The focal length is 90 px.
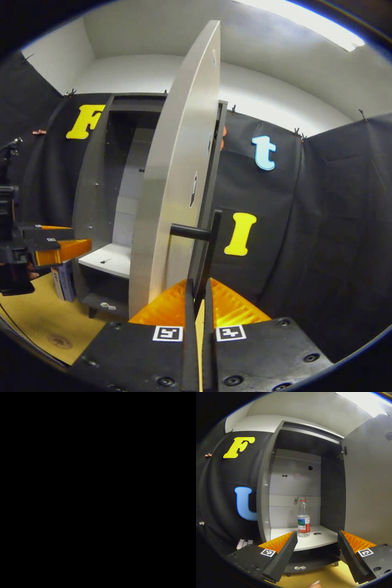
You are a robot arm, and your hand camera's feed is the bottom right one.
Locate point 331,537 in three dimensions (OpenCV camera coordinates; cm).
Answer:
(17.0, 27.7, 35.1)

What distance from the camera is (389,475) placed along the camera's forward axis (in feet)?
0.45

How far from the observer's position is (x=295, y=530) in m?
0.50

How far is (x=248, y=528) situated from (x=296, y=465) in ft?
2.31

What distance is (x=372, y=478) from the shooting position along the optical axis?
0.686 feet

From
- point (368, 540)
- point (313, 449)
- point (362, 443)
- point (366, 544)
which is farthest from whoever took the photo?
point (313, 449)

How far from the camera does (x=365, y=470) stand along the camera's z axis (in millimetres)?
238

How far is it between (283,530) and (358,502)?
460 millimetres

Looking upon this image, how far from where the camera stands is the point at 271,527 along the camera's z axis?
542mm

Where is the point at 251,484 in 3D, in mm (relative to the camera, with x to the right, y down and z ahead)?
(-369, -48, 688)

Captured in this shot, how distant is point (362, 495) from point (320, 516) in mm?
394

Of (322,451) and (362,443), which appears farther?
(322,451)

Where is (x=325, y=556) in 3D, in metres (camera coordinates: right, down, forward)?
(0.165, 0.491, 0.379)

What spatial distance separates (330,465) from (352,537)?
507mm

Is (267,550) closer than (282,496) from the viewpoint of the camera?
Yes

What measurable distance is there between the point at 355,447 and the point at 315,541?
0.54m

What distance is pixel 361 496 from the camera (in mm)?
257

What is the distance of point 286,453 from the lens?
1.943ft

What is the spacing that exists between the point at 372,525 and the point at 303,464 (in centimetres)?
58.4

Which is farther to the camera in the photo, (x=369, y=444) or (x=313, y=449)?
(x=313, y=449)

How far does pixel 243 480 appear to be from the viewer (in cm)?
67.0

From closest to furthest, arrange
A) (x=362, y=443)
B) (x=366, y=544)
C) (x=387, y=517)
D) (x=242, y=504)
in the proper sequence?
(x=366, y=544)
(x=387, y=517)
(x=362, y=443)
(x=242, y=504)

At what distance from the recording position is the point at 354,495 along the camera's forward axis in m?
0.30
